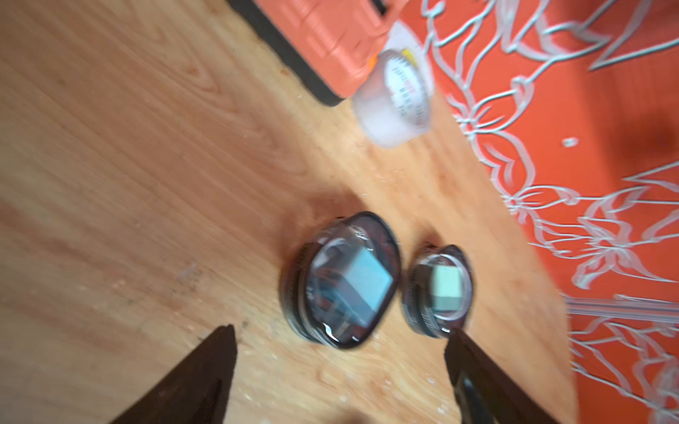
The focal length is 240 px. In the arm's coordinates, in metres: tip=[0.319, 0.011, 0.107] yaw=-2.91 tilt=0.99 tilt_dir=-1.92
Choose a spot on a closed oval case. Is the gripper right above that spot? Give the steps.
Closed oval case: at (293, 294)
Spot straight below the gripper: (257, 317)
Error right in the picture ≈ 0.019 m
Error up in the picture ≈ 0.013 m
Picture right, in the arm's axes = (cos(yaw), sin(yaw)) = (cos(-2.91), sin(-2.91)) = (-0.973, -0.230)
Picture up, in the arm's axes = (-sin(yaw), cos(yaw)) = (0.230, -0.973)
Move = error right × picture right + error up × picture up = 0.019 × (-0.973, -0.230) + 0.013 × (0.230, -0.973) = (-0.015, -0.017) m
Target = tip + move = (0.319, 0.011) + (-0.015, -0.017) = (0.304, -0.006) m
Distance to move = √((-0.015)² + (-0.017)²) = 0.023 m
Lined up (within 0.02 m)? 0.023 ≥ 0.02, so no
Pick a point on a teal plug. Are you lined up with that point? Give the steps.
Teal plug: at (446, 284)
Spot straight below the gripper: (257, 317)
Error right in the picture ≈ 0.200 m
Error up in the picture ≈ 0.019 m
Picture right, in the arm's axes = (cos(yaw), sin(yaw)) = (cos(-2.91), sin(-2.91)) = (-0.973, -0.230)
Picture up, in the arm's axes = (-sin(yaw), cos(yaw)) = (0.230, -0.973)
Move = error right × picture right + error up × picture up = 0.200 × (-0.973, -0.230) + 0.019 × (0.230, -0.973) = (-0.190, -0.064) m
Target = tip + move = (0.319, 0.011) + (-0.190, -0.064) = (0.129, -0.053) m
Distance to move = √((-0.190)² + (-0.064)²) = 0.200 m
Lined up (within 0.02 m)? 0.200 ≥ 0.02, so no
